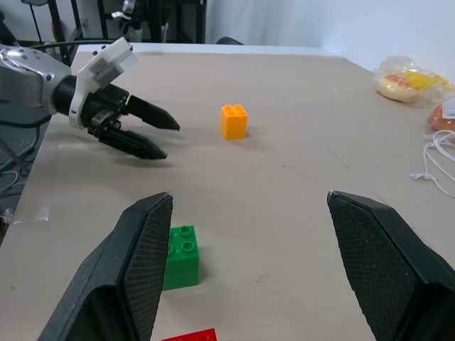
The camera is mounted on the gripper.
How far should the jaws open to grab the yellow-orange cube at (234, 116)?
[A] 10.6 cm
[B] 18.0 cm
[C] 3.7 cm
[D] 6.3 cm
C
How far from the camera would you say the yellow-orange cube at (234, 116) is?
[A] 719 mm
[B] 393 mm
B
